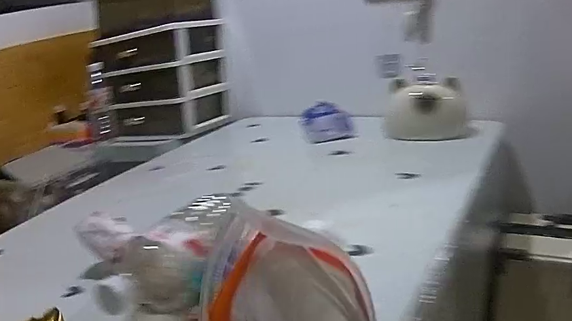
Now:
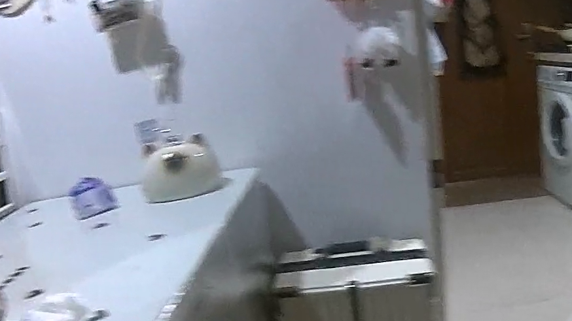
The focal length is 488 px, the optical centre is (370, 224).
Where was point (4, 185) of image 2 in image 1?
[223, 96]
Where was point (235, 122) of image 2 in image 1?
[485, 72]
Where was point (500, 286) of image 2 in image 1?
out of view
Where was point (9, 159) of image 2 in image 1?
[231, 71]
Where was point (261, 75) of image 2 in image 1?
[518, 30]
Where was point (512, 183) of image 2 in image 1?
out of view
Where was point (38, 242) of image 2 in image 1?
[266, 159]
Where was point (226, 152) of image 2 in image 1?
[474, 101]
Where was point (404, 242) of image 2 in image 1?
out of view
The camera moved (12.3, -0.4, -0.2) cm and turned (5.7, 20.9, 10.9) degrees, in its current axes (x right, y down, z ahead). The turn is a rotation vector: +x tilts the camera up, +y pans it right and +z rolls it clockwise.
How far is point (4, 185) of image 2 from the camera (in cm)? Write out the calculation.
Match in image 1: (223, 96)
Lens distortion: too large to triangulate
Depth by eye: about 106.7 cm
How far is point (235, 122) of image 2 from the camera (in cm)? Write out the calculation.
Match in image 1: (485, 72)
Lens distortion: too large to triangulate
Depth by eye: about 109.5 cm
